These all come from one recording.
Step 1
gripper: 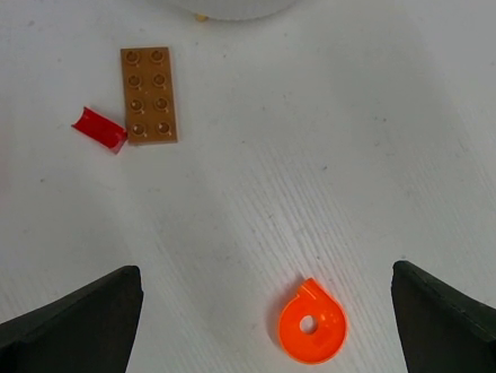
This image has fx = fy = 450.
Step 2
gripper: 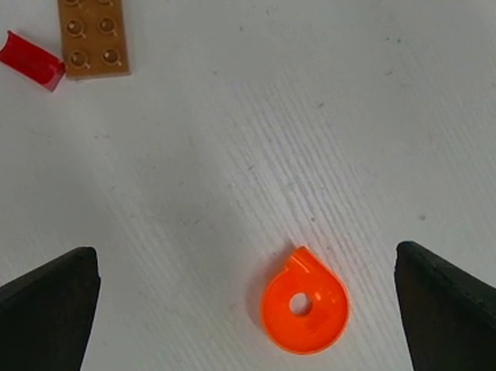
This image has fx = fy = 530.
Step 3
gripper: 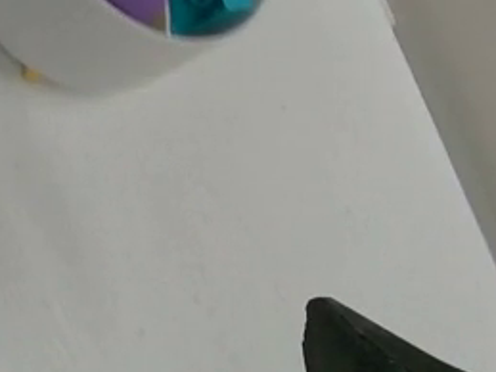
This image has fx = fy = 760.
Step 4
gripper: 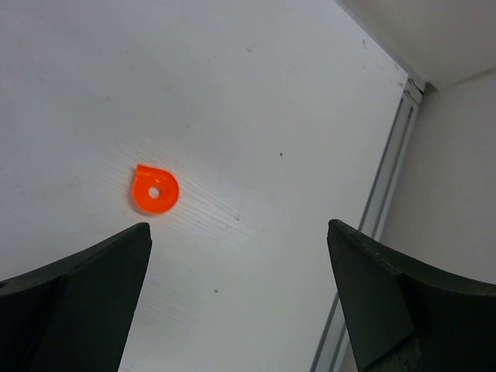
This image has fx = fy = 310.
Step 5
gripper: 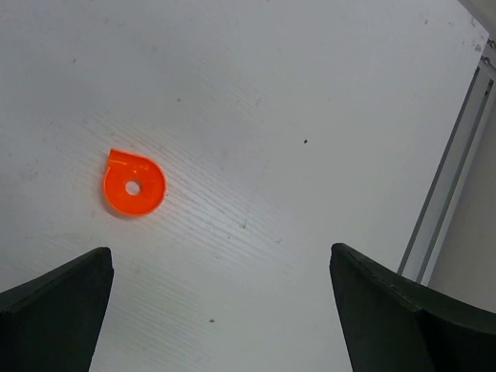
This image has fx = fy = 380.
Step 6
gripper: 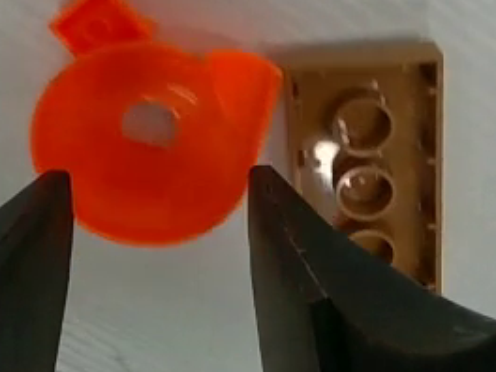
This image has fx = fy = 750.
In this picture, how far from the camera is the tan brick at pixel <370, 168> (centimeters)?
approx. 16.8 cm

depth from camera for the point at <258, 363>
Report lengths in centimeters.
approx. 20.8 cm

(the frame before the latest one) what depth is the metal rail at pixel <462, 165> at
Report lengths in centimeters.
approx. 48.2 cm

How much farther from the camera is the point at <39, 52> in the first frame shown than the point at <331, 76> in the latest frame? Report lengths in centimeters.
14.7 cm

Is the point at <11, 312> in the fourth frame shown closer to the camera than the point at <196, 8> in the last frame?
yes

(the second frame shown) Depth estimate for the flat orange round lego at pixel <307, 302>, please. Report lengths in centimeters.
approx. 28.6 cm

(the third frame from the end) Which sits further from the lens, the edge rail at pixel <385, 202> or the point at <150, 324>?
the edge rail at pixel <385, 202>

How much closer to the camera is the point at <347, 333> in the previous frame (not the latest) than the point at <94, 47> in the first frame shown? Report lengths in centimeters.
18.7 cm

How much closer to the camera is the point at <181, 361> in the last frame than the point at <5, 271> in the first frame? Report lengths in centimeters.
8.3 cm

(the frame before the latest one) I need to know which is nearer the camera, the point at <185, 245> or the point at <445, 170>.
the point at <185, 245>

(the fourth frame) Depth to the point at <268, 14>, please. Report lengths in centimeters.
approx. 42.6 cm

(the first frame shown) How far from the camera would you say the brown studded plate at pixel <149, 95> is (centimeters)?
approx. 30.3 cm

